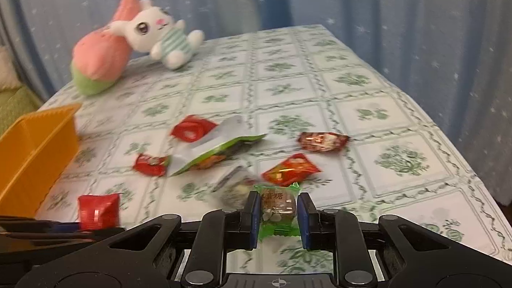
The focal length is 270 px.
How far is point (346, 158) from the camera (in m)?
0.261
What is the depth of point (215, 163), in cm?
27.9
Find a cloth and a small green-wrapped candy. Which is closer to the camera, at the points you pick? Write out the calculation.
Cloth: at (479, 191), depth ≈ 19.3 cm
Small green-wrapped candy: at (278, 203), depth ≈ 13.3 cm
Depths: 13.3 < 19.3
Closer: small green-wrapped candy
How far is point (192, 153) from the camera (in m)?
0.264
